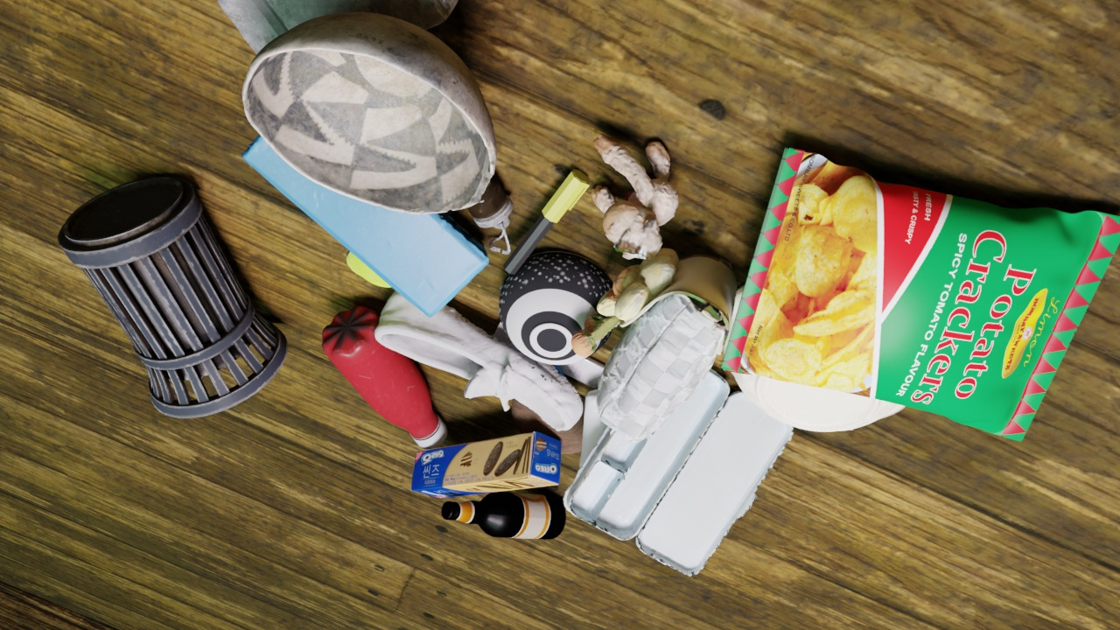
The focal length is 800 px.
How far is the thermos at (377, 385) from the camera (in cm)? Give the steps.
Edges: (337, 314), (436, 445)
Physical size parallel to the image plane ≈ 19.9 cm
Size in the image = √((436 − 337)² + (445 − 314)²) = 164 px
Distance from the camera = focal length × physical size ÷ size in the image = 800 × 19.9 ÷ 164 = 97.1 cm
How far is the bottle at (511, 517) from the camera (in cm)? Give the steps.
Edges: (441, 514), (565, 514)
Physical size parallel to the image plane ≈ 16.3 cm
Size in the image = 565 − 441 = 124 px
Distance from the camera = focal length × physical size ÷ size in the image = 800 × 16.3 ÷ 124 = 105.2 cm
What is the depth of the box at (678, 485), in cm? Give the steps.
Edges: (585, 397), (756, 497)
Physical size parallel to the image plane ≈ 20.9 cm
Size in the image = √((756 − 585)² + (497 − 397)²) = 198 px
Distance from the camera = focal length × physical size ÷ size in the image = 800 × 20.9 ÷ 198 = 84.4 cm
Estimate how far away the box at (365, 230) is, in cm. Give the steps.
Edges: (259, 136), (451, 300)
Physical size parallel to the image plane ≈ 23.9 cm
Size in the image = √((451 − 259)² + (300 − 136)²) = 253 px
Distance from the camera = focal length × physical size ÷ size in the image = 800 × 23.9 ÷ 253 = 75.6 cm
